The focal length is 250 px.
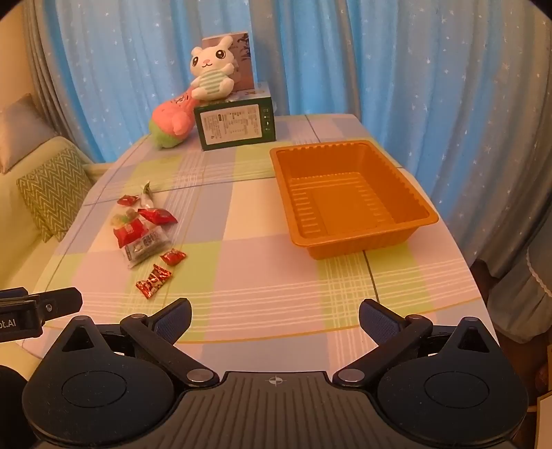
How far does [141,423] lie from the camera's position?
0.035 m

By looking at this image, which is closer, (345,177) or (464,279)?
(464,279)

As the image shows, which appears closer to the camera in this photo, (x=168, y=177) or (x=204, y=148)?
(x=168, y=177)

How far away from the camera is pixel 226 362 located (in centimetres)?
27.3

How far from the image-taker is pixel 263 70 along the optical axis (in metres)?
0.745

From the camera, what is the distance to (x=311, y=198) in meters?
0.472

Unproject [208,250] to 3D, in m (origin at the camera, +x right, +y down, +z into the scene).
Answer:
(-0.104, 0.017, 0.403)

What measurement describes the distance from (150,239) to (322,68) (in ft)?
2.712

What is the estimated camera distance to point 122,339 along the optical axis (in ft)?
0.238

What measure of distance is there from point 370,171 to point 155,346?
1.655 ft

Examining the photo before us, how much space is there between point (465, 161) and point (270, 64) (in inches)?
33.87

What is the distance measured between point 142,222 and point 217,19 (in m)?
0.795

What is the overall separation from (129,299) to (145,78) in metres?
1.013

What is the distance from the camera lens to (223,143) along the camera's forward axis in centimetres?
65.2

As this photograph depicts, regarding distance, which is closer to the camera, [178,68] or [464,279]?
[464,279]

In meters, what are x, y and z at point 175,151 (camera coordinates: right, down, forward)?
(-0.289, -0.255, 0.687)

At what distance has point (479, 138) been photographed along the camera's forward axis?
0.734 metres

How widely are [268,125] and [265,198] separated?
26.2 cm

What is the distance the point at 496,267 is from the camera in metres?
1.031

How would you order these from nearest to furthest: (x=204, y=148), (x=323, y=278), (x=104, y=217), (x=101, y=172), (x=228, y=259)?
(x=323, y=278) < (x=228, y=259) < (x=104, y=217) < (x=204, y=148) < (x=101, y=172)

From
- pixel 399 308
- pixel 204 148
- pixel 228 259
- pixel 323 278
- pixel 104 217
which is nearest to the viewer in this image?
pixel 399 308

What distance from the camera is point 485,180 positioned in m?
0.821

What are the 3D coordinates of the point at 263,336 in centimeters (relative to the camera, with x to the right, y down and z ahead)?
(-1.3, 11.6, 29.5)
